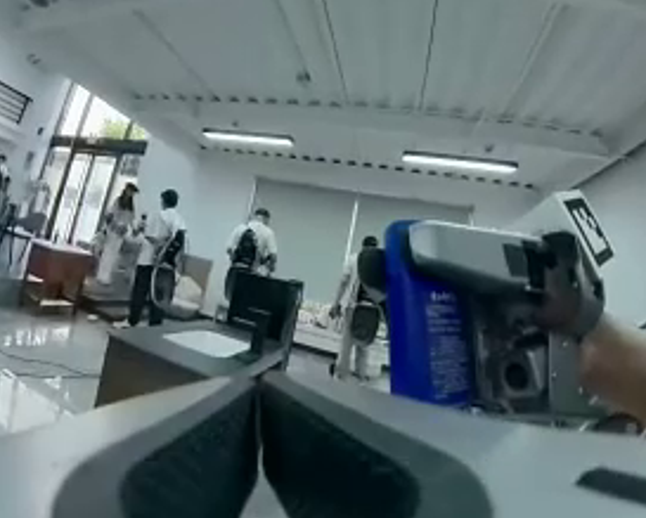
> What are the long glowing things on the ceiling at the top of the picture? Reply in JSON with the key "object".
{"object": "ceiling lights"}
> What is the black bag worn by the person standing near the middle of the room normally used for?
Carrying belongings on the back
> Estimate the camera's range to point (x=171, y=76). Use a full sentence.
The image puts point (x=171, y=76) at a depth of 3.37 metres.
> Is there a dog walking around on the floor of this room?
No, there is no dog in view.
> Say how far the point at (x=436, y=329) is from point (x=107, y=81). Use a full sentence.
The direct distance between the point at (x=436, y=329) and point (x=107, y=81) works out to 4.68 metres.
> Farther one, the point at (x=436, y=329) or point (x=370, y=53)? Use a full sentence.
Ranking the point at (x=436, y=329) and point (x=370, y=53) by depth, the farther comes out as point (x=370, y=53).
